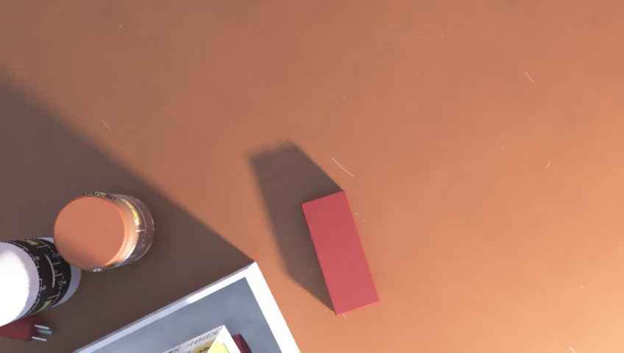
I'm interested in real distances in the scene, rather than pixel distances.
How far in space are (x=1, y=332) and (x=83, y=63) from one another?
302mm

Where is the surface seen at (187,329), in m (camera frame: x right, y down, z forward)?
(-0.136, 0.167, 0.967)

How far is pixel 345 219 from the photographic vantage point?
3.097ft

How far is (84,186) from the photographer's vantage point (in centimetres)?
97.6

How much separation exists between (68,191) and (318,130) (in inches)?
11.15

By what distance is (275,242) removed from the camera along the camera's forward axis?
97.4 centimetres

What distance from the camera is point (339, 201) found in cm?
94.5

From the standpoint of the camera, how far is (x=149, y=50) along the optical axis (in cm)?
98.2

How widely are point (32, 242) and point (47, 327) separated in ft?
0.369

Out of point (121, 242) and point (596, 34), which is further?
point (596, 34)

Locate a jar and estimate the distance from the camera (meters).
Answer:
[103,231], 0.838 meters

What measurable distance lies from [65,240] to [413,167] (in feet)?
1.242

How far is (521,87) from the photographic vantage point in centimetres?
98.1

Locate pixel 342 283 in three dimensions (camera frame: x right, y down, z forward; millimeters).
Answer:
(32, 114, 941)

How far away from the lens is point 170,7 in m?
0.984

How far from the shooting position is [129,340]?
3.171 feet

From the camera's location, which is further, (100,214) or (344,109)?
(344,109)

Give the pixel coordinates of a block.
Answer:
[340, 252]
